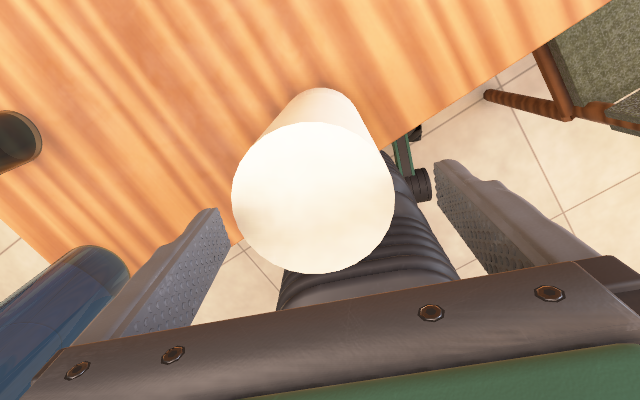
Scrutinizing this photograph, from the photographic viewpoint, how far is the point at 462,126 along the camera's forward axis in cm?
112.8

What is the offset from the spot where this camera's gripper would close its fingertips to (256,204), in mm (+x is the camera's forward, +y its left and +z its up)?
(13, 39, 1)

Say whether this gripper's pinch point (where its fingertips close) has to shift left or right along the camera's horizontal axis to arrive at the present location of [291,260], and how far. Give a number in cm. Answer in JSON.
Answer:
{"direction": "left", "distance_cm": 2.0}

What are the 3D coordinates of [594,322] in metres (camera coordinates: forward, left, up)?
(0.056, -0.043, -0.019)

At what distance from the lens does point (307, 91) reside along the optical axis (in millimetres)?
364

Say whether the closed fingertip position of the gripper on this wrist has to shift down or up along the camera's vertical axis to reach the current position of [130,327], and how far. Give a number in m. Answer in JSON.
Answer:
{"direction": "down", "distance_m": 0.034}

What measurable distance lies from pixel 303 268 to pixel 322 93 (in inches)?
6.95

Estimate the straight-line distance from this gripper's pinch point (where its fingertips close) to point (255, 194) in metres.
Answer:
0.04

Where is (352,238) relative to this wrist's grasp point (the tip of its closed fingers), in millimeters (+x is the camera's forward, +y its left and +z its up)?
(20, -15, -19)

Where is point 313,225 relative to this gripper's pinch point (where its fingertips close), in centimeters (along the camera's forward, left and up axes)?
(1.7, 0.7, -1.1)

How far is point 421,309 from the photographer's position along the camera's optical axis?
6.7cm

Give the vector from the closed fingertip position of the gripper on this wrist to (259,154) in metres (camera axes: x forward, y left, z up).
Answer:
(0.003, 0.035, 0.027)

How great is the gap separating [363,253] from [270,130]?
87 mm

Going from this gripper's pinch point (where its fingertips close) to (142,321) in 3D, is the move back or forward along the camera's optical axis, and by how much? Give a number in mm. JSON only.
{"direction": "back", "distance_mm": 75}

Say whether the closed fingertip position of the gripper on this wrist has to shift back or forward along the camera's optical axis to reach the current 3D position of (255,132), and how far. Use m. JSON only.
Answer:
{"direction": "forward", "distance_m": 0.220}

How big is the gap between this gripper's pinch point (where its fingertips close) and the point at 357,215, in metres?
0.02

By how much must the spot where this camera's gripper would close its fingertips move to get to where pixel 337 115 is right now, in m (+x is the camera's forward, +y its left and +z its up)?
(0.029, -0.007, 0.054)

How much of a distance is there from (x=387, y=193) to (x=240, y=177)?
0.08 m

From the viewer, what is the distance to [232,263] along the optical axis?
4.366ft

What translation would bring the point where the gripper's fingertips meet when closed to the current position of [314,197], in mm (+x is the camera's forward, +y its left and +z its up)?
(11, 7, 5)
